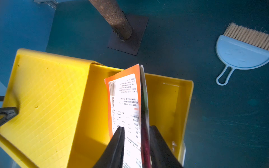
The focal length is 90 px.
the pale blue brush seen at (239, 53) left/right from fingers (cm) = right 28
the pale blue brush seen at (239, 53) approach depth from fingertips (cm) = 20
